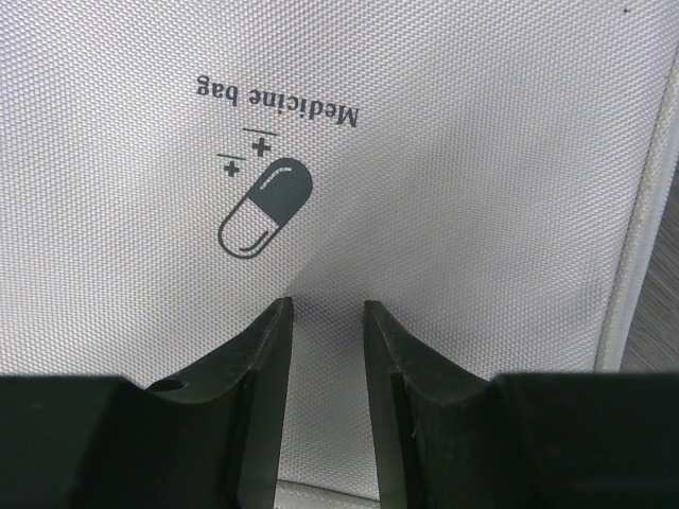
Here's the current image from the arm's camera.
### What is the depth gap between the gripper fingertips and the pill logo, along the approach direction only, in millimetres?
24 millimetres.

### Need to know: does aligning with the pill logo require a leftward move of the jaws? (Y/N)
Y

